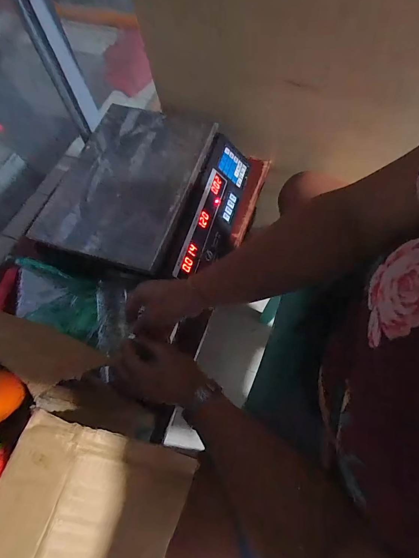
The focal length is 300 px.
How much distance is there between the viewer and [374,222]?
0.299 metres

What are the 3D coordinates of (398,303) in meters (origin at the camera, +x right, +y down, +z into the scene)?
(0.130, 0.017, 0.208)

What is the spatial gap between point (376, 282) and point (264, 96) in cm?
45.5

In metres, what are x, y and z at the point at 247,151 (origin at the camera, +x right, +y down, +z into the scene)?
(0.085, -0.285, 0.668)

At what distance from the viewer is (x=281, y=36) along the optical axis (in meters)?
0.437

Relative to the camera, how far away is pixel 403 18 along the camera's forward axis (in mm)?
381

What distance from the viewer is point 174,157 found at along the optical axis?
0.553 m

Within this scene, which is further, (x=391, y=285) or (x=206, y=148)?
(x=206, y=148)

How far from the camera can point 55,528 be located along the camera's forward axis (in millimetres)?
175

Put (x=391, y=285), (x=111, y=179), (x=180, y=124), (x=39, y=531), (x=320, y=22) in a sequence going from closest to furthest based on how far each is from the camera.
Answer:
1. (x=39, y=531)
2. (x=391, y=285)
3. (x=320, y=22)
4. (x=111, y=179)
5. (x=180, y=124)

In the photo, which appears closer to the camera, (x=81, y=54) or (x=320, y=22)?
(x=320, y=22)

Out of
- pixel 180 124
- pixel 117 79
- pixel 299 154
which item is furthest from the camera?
pixel 117 79

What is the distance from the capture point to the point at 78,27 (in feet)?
4.935

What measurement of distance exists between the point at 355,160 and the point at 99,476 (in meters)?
0.665

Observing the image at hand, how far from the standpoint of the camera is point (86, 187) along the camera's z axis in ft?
1.710

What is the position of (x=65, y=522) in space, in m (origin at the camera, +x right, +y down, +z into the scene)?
(-0.085, 0.144, 0.177)

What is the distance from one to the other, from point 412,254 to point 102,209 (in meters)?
0.449

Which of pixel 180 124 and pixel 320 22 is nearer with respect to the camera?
pixel 320 22

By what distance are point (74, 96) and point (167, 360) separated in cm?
65.0

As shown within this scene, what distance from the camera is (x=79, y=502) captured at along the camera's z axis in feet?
0.598

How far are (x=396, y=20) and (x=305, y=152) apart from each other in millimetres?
258

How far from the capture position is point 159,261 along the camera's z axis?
0.471 metres

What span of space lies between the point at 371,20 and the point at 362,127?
0.185 m
